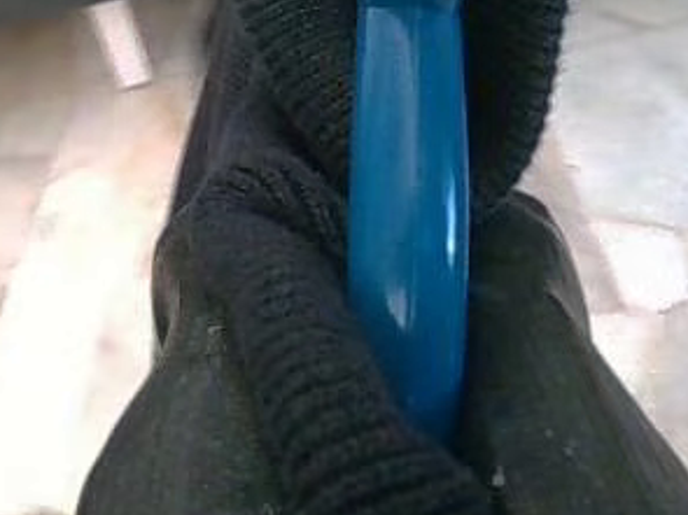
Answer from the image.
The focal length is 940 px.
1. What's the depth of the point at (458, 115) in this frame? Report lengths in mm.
73 millimeters
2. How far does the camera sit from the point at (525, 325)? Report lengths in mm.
73 millimeters
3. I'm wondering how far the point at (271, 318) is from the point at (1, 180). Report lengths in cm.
100.6 centimeters
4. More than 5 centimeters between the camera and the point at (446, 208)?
yep
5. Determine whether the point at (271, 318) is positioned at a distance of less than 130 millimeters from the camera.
yep
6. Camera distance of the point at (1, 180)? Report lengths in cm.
99.5 centimeters
